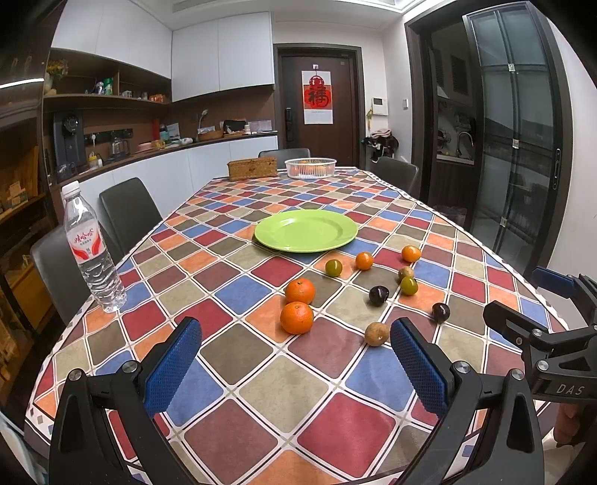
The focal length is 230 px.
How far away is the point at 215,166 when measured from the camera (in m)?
2.022

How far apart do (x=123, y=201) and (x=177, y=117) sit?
5.337 feet

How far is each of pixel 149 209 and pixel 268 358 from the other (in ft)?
4.046

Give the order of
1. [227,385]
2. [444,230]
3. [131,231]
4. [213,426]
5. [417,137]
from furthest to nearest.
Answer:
[417,137], [131,231], [444,230], [227,385], [213,426]

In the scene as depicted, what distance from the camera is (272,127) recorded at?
2111mm

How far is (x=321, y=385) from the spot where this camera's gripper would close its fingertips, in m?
0.122

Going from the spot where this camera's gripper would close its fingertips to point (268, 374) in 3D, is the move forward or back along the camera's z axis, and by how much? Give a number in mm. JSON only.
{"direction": "forward", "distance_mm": 85}

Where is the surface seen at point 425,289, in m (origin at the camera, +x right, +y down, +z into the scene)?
(0.203, 0.056, 0.316)

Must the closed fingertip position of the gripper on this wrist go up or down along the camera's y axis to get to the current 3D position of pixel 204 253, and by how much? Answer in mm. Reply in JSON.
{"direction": "up", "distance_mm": 35}

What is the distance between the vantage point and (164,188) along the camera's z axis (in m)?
1.476

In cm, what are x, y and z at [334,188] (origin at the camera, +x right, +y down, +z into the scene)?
(15.2, -25.6, 86.6)

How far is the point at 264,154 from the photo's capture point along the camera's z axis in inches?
57.29

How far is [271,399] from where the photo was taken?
0.189 metres

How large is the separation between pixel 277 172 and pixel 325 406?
1124 mm

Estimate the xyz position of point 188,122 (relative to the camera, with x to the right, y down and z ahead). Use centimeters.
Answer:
(-115.7, -140.5, 198.1)

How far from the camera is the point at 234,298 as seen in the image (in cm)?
32.7

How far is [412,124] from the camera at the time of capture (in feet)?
5.545

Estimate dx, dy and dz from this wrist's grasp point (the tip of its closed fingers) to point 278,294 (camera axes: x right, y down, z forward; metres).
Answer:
(-0.025, 0.025, 0.200)

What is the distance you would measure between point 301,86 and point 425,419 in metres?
2.806

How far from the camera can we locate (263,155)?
1.455 metres

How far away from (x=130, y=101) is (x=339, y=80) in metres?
2.180

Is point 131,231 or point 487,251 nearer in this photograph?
point 487,251

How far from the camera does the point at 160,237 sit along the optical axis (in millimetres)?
554

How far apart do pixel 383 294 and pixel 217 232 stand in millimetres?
417

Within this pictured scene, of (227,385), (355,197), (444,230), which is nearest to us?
(227,385)

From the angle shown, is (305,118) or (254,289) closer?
(254,289)

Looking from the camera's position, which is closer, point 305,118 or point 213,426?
point 213,426
